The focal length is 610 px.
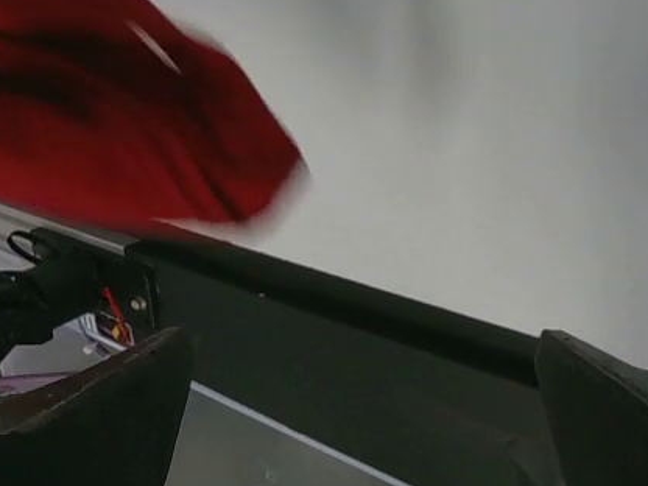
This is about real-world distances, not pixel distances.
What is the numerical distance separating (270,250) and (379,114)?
15.3 centimetres

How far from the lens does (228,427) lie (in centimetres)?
57.1

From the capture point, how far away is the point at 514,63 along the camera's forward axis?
12.51 inches

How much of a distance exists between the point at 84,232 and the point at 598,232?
488 mm

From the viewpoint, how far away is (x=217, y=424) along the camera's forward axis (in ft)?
1.906

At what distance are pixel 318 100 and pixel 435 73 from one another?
0.292 feet

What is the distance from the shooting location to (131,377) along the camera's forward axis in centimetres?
10.8

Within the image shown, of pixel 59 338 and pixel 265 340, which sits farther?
pixel 59 338

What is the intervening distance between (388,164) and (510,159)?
0.267 feet

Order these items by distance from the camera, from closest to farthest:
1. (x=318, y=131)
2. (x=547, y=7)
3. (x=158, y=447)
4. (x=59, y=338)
1. (x=158, y=447)
2. (x=547, y=7)
3. (x=318, y=131)
4. (x=59, y=338)

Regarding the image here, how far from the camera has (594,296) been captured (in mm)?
340

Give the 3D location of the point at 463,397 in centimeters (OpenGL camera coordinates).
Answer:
(9.2, -10.2, -38.9)

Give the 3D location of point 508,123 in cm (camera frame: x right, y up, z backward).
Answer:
(10.5, 6.8, -33.3)

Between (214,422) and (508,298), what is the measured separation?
1.094 ft

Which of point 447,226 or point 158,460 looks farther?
point 447,226

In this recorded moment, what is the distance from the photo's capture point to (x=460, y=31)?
32.8 cm

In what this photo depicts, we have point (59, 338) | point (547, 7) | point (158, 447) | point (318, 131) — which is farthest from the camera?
point (59, 338)

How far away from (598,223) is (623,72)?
84mm

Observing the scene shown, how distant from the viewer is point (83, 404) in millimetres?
94

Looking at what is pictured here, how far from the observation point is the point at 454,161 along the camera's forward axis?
362 mm

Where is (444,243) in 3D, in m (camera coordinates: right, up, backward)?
(0.080, -0.001, -0.388)

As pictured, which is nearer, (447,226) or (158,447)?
(158,447)

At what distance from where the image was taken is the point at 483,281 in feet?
1.247
